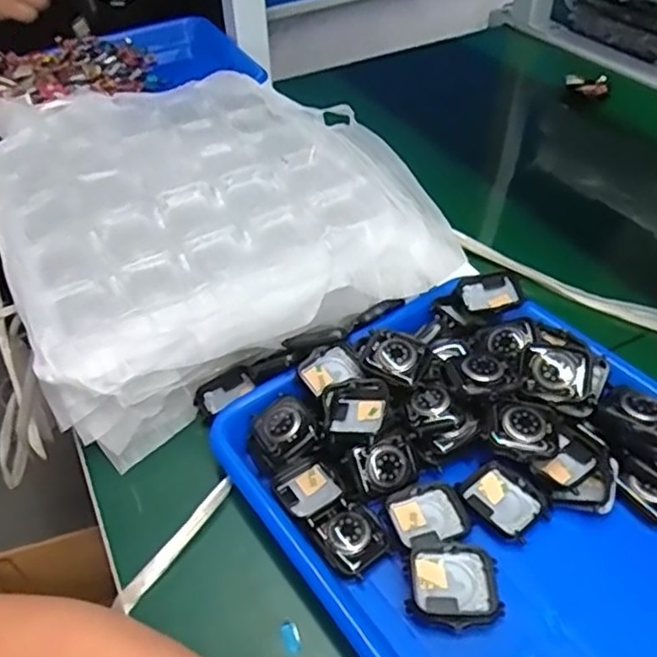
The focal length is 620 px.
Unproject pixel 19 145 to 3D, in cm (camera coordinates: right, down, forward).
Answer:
(-28.0, -16.6, 55.5)

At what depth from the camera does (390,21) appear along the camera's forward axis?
1.504 metres

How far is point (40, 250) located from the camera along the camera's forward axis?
453 millimetres

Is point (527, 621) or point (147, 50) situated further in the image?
point (147, 50)

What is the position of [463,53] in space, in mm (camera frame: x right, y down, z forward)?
(195, -400, 928)

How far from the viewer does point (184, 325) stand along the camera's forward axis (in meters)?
0.384

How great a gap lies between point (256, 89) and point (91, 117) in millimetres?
156

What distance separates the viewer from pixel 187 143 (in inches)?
21.10

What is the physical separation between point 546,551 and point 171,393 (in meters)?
0.255

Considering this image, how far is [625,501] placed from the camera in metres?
0.370

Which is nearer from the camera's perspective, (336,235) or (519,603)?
(519,603)

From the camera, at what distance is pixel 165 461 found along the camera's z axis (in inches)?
16.05

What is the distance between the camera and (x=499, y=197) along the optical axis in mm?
1069

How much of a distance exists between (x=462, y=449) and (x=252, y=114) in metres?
0.360

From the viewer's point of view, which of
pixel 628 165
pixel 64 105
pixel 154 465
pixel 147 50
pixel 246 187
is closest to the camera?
pixel 154 465

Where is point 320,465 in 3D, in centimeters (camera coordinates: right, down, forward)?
(-0.6, 8.6, 39.0)

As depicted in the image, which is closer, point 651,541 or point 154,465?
point 651,541

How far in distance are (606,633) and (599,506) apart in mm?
66

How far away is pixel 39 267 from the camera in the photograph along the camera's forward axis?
1.428 ft

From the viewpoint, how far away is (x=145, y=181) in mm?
485

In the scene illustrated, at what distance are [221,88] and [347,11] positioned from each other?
98.3cm

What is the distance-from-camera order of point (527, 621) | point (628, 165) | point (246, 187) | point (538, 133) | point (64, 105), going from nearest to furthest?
1. point (527, 621)
2. point (246, 187)
3. point (64, 105)
4. point (628, 165)
5. point (538, 133)

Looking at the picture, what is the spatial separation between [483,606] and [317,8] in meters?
1.343
